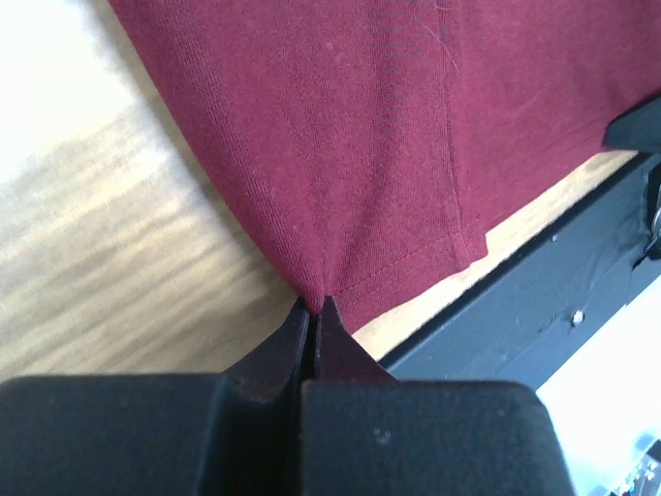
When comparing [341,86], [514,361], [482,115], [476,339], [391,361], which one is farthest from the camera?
[514,361]

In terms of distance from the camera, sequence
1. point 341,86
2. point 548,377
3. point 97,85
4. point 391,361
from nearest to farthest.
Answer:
point 97,85 → point 341,86 → point 391,361 → point 548,377

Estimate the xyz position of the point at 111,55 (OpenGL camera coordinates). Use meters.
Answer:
(-0.052, 0.047, -0.094)

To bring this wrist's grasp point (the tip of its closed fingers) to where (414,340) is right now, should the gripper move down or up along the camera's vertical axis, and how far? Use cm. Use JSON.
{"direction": "down", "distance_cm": 2.4}

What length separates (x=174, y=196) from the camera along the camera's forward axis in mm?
114

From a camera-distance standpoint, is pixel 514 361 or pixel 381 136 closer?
pixel 381 136

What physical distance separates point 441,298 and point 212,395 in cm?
17.5

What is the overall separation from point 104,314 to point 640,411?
59.6 cm

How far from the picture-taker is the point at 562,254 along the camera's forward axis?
0.242m

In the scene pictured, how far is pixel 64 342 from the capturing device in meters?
0.112

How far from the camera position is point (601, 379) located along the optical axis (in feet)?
1.190

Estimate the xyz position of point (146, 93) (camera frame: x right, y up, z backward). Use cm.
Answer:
(-4.7, 4.0, -10.1)

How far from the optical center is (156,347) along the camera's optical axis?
128mm

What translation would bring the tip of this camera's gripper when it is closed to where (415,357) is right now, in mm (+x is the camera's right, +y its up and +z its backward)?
(47, -33, -52)

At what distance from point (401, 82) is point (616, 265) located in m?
0.244

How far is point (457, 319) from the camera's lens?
8.20 inches

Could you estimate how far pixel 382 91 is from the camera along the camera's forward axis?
0.436ft

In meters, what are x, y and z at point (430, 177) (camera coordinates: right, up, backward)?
(0.037, 0.029, -0.155)

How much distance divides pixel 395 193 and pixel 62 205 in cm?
10.3

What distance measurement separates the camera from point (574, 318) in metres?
0.278

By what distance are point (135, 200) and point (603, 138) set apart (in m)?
0.225

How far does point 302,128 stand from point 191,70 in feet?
0.121

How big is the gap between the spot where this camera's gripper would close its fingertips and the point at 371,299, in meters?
0.024

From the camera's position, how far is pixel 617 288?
0.997 feet

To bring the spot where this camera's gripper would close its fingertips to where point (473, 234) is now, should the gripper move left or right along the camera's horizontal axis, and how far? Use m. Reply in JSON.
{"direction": "right", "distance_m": 0.068}

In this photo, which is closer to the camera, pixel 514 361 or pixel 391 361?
pixel 391 361

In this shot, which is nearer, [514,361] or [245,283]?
[245,283]
